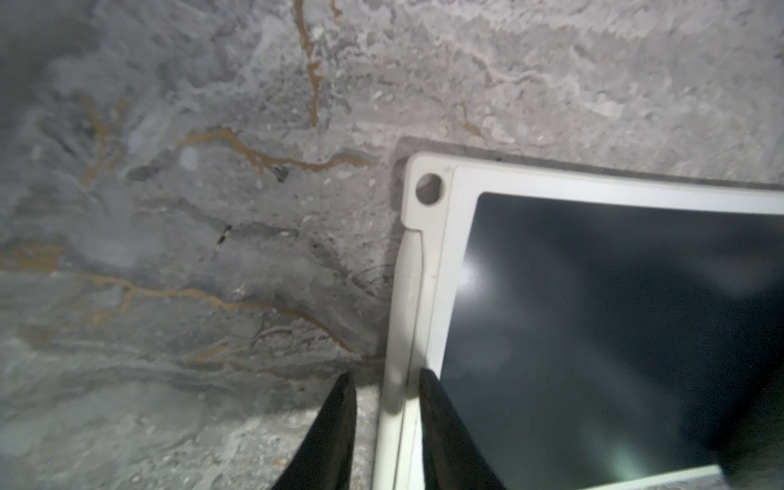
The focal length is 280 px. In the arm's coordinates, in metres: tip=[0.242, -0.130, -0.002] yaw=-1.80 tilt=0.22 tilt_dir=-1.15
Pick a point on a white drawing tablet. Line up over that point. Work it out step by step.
White drawing tablet: pixel (589, 305)
Spot straight below the gripper: (388, 389)
Gap right in the image ≈ 0.069 m
Gap up in the image ≈ 0.026 m
Image right, in the arm's axes = (cos(yaw), sin(yaw)) = (cos(-1.80), sin(-1.80)) = (-0.227, -0.974)
Image up, in the arm's axes = (-sin(yaw), cos(yaw)) = (0.974, -0.227)
Move = gap right · image right + gap up · image up = 0.069 · (-0.227, -0.974) + 0.026 · (0.974, -0.227) = (0.010, -0.073) m
New position = tip + move = (0.242, -0.130) + (0.010, -0.073) = (0.252, -0.203) m
Length of the move = √(0.010² + (-0.073)²) = 0.074 m
Lined up to begin with (within 0.02 m)? 0.074 ≥ 0.02, so no
